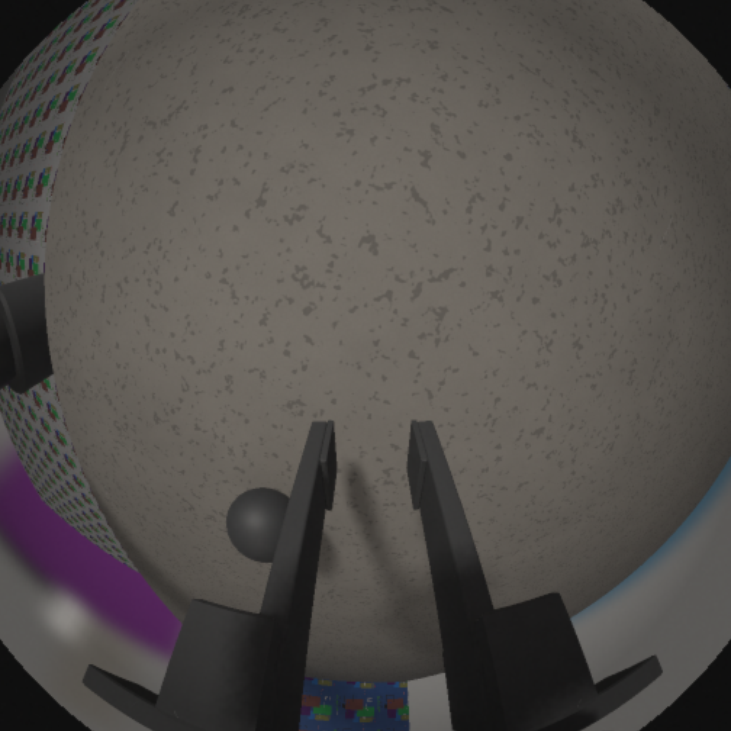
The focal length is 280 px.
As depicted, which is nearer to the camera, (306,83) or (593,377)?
(306,83)

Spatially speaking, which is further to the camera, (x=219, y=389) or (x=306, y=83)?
(x=219, y=389)

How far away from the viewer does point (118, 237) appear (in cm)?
8.6

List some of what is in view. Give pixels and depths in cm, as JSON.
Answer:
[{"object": "ball", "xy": [257, 522], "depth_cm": 10.6}]

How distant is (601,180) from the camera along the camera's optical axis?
0.244 ft

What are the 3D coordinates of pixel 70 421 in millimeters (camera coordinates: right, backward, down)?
(-226, -130, 43)

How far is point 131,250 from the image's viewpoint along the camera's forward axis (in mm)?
89

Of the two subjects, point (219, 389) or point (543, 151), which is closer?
point (543, 151)

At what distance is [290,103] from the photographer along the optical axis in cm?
7.0

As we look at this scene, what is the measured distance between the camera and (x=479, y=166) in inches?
3.10

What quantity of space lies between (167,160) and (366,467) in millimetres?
165

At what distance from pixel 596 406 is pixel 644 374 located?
4.3 cm

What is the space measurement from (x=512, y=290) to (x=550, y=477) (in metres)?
0.116

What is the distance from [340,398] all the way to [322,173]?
3.39 inches

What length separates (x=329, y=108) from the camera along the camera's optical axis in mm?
71

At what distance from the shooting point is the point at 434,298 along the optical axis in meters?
0.099

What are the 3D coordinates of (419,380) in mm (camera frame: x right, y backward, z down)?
(22, -111, 6)

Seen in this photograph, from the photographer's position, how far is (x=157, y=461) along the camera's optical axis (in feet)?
0.445
